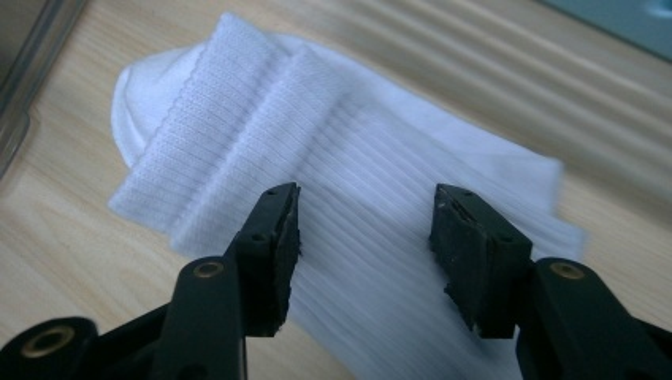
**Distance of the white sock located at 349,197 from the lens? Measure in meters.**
0.106 meters.

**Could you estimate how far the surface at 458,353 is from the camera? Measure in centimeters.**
9.6 centimeters.

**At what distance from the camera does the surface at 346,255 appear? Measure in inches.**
4.1 inches.

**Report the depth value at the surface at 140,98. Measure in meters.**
0.133 meters.

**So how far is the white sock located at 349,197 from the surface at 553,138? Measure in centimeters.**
7.4 centimeters.

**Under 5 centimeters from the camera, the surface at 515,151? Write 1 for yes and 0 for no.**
0

